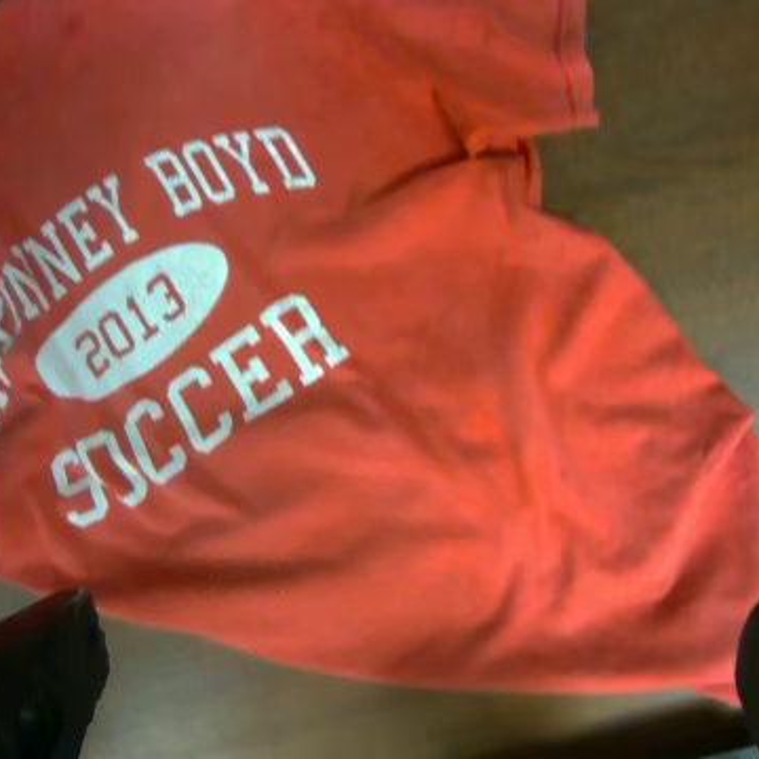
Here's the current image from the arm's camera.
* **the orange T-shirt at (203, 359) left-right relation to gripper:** Left.
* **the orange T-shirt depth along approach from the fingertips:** 13 in.
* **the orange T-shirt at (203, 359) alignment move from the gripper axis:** Left by 5 in / down by 4 in.
